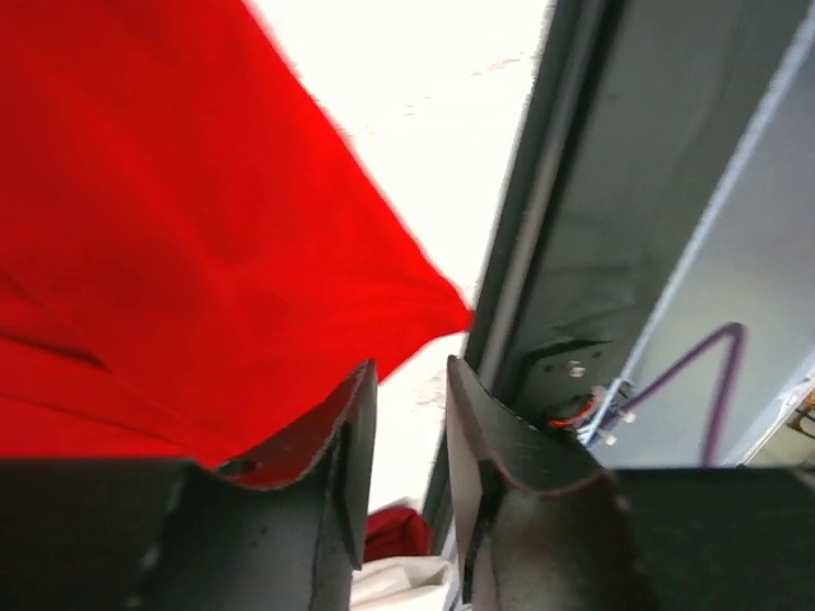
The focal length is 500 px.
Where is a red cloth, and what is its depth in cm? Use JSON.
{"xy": [400, 531], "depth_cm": 34.5}
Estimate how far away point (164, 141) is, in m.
0.143
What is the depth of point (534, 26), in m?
0.176
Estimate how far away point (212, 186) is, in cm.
15.7
